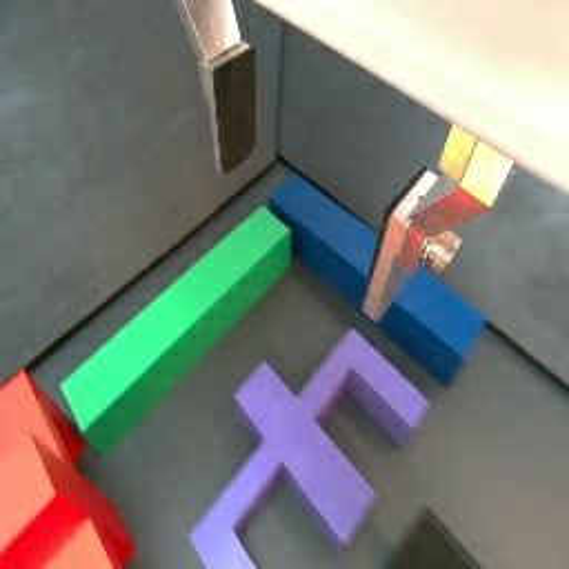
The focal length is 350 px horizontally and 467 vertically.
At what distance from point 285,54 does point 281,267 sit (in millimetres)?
205

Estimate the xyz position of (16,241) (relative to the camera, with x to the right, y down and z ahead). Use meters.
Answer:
(-0.214, -0.028, 0.282)

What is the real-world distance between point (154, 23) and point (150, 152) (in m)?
0.096

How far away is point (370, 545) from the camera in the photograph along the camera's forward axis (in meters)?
0.225

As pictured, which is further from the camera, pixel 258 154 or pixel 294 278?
pixel 258 154

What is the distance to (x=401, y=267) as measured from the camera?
0.128m

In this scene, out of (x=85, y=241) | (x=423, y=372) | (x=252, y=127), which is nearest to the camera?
(x=252, y=127)

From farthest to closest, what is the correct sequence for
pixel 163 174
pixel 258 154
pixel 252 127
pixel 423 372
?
pixel 258 154
pixel 163 174
pixel 423 372
pixel 252 127

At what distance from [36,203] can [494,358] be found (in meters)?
0.394

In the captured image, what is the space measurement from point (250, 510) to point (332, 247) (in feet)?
0.551

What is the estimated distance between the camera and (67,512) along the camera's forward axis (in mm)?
164

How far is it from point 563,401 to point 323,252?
0.678ft

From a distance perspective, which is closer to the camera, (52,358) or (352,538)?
(352,538)

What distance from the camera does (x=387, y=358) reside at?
0.952 ft

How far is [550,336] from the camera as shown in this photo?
0.272 metres

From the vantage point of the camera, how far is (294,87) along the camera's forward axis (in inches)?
15.75

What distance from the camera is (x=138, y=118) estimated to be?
0.331m

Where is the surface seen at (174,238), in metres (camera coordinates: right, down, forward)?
(-0.104, -0.036, 0.349)

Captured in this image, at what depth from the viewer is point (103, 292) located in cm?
31.5

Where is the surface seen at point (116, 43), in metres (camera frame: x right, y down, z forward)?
(-0.150, -0.170, 0.321)

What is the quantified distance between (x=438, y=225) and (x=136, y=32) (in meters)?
0.333

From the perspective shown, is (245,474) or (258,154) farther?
(258,154)

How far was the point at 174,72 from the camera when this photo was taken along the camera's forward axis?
349 millimetres
